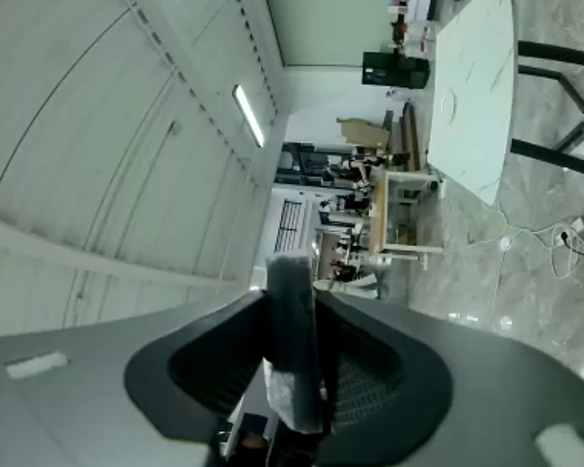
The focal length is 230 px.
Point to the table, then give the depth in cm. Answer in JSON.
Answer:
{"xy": [484, 83], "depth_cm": 52.9}

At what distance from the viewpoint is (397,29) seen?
8.587ft

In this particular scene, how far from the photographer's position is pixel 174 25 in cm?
137.6

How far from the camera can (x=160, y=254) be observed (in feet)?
7.531

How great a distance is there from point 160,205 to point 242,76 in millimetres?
2446

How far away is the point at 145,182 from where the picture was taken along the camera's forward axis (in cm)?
189.9

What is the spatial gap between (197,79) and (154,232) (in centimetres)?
166.6

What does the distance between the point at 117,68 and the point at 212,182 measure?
185.6cm

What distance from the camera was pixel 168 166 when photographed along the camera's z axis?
7.015 feet

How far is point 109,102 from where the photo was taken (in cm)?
130.1

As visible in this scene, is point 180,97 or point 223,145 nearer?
point 180,97

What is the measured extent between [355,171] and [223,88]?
7.312 ft

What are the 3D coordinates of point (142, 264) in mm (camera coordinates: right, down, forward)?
(-1437, 356, 2065)

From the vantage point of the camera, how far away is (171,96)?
188.0cm

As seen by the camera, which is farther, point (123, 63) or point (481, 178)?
point (123, 63)

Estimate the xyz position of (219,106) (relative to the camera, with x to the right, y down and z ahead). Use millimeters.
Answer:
(-899, -1494, 2433)

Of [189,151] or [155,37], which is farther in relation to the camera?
[189,151]

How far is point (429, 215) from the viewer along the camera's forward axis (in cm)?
302.8
